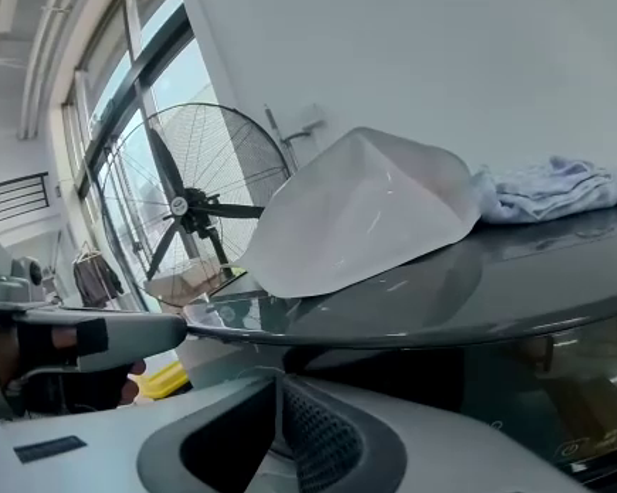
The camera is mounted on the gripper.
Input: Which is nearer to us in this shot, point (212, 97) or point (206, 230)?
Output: Point (206, 230)
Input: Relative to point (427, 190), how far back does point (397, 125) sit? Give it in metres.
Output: 0.520 metres
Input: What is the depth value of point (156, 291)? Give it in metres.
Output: 0.825 metres
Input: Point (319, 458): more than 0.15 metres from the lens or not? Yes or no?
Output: No
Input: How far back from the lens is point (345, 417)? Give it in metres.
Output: 0.062 metres
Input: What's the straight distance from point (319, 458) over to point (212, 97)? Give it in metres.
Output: 1.674 metres
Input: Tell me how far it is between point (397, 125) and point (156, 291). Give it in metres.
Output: 1.171 metres
